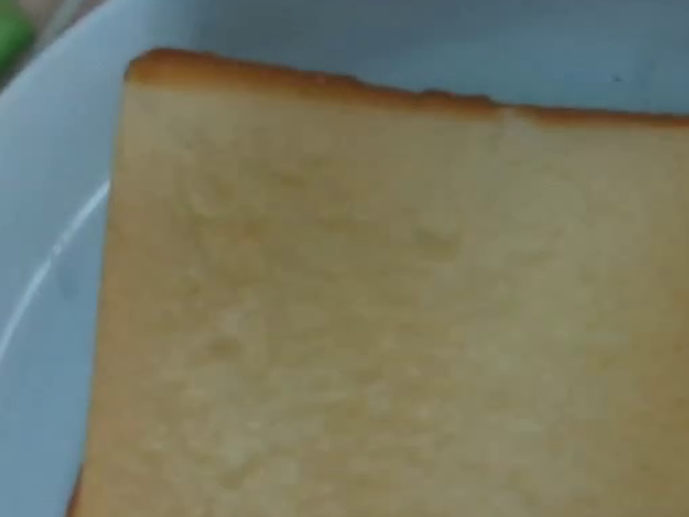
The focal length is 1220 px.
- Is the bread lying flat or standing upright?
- The bread is lying flat.
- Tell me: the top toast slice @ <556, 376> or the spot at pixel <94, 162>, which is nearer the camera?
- the top toast slice @ <556, 376>
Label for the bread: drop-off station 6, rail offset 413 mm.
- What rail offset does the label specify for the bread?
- The label specifies a rail offset of 413 mm.
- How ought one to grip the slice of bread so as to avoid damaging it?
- Gently, by its edges, without squeezing.
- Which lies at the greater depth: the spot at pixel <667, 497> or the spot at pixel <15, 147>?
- the spot at pixel <15, 147>
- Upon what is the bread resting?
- The bread is resting on a pale blue-white plate.
